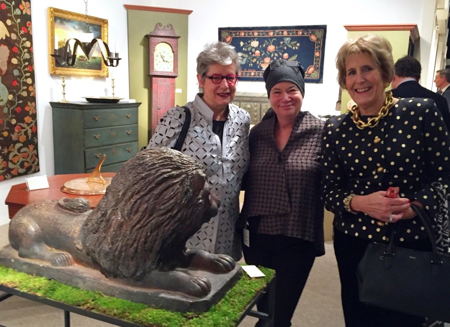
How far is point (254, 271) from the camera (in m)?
1.441
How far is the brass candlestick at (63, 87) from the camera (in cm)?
465.6
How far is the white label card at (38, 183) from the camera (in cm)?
273.0
